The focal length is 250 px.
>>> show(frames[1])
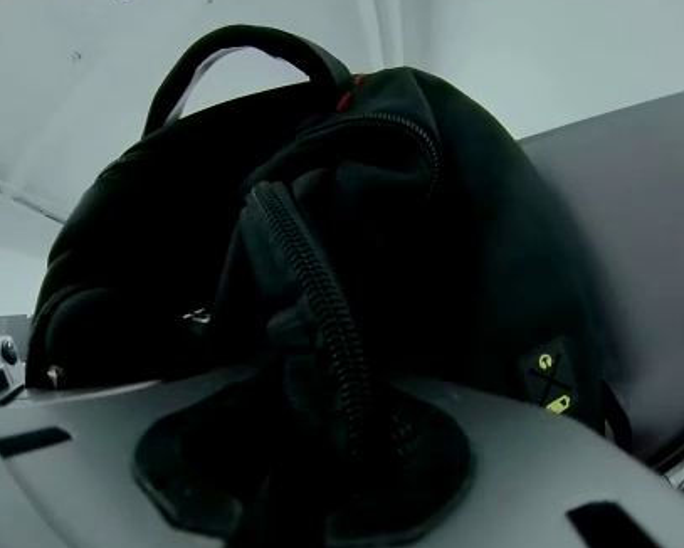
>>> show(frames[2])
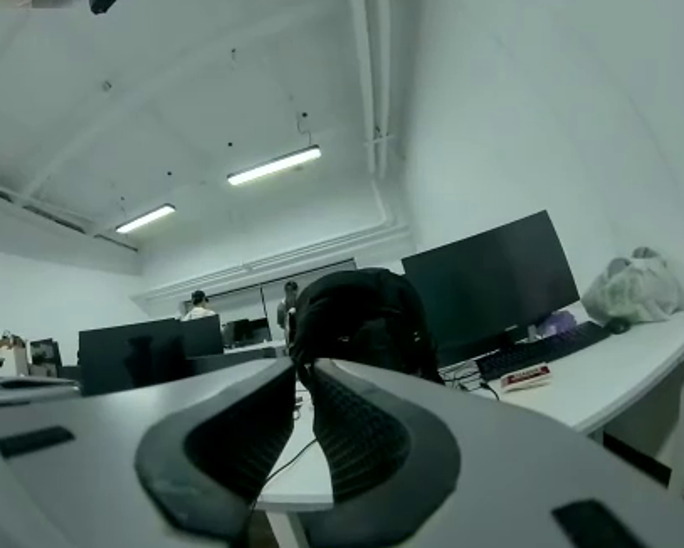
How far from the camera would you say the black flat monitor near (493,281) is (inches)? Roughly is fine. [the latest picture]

34 in

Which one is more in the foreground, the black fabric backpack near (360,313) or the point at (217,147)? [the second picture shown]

the black fabric backpack near (360,313)

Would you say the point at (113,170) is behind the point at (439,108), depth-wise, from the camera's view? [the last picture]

yes

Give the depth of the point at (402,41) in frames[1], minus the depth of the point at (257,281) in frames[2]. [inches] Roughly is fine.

-113 in

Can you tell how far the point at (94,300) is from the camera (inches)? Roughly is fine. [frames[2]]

127 in

